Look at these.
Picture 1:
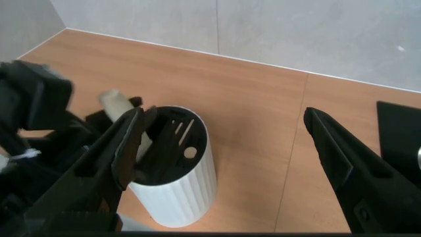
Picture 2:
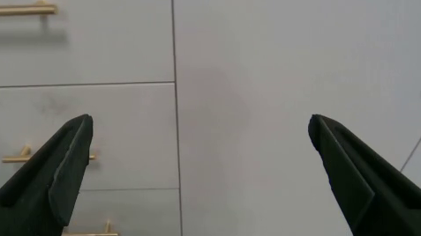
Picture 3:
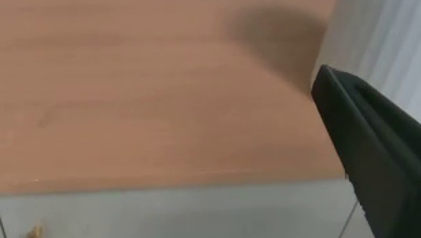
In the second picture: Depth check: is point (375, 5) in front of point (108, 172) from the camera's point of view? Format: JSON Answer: {"value": true}
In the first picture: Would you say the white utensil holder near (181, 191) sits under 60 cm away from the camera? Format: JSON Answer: {"value": true}
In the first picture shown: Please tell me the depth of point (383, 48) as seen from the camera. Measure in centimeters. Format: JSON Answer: {"value_cm": 55.6}
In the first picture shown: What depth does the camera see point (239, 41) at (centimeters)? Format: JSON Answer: {"value_cm": 71.5}
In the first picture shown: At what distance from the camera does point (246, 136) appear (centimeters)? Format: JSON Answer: {"value_cm": 58.6}
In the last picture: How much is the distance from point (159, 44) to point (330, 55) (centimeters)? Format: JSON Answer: {"value_cm": 22.7}
